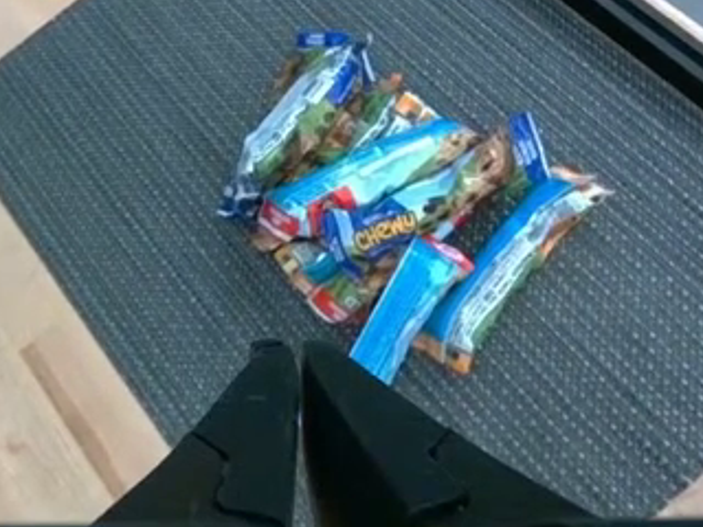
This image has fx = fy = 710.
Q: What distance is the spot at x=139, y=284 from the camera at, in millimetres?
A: 428 mm
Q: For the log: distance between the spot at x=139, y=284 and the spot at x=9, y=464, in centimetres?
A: 13.1 cm
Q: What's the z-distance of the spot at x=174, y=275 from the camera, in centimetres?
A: 42.8 cm
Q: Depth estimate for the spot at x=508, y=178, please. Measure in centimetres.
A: 40.1 cm
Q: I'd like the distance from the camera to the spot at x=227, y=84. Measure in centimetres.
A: 46.8 cm
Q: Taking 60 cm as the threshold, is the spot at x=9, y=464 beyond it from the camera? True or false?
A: false
